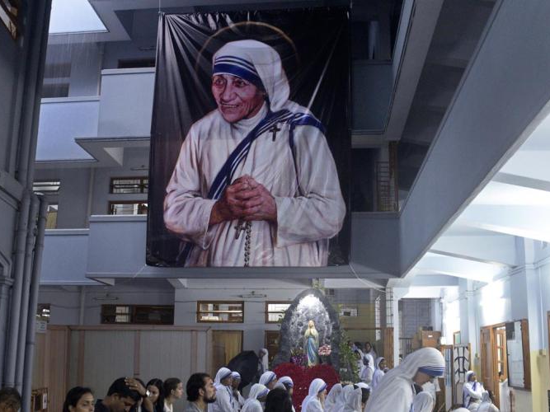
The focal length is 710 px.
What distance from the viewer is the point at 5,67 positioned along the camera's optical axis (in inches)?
348

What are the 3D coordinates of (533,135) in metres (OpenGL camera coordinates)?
(2.14, 0.58, -5.87)

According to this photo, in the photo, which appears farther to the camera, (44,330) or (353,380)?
(353,380)

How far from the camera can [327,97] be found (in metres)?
13.4

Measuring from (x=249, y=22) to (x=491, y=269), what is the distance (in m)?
6.70

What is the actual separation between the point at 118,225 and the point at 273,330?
17.9ft

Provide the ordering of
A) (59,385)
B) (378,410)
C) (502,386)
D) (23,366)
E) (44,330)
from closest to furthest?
(378,410)
(23,366)
(44,330)
(502,386)
(59,385)

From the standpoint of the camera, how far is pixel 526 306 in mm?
11135

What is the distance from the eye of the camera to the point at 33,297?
30.6 feet

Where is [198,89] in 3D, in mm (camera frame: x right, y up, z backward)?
(-1506, 2291, -13929)

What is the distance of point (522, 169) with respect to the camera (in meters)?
6.25

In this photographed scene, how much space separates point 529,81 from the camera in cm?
430

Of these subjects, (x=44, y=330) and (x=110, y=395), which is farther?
(x=44, y=330)

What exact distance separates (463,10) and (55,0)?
7.77 m

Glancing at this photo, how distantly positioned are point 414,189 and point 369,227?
3139 millimetres

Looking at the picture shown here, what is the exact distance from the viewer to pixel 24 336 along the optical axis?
29.5 feet

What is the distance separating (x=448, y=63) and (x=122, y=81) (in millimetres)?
6678

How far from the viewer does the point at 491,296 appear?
14.2 m

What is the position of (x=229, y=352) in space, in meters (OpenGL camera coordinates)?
(-1.12, -3.61, -17.51)

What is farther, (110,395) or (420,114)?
(420,114)

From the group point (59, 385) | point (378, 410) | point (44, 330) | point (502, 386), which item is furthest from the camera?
point (59, 385)

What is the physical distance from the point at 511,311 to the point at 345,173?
3.79 m

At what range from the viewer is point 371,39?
1669 centimetres
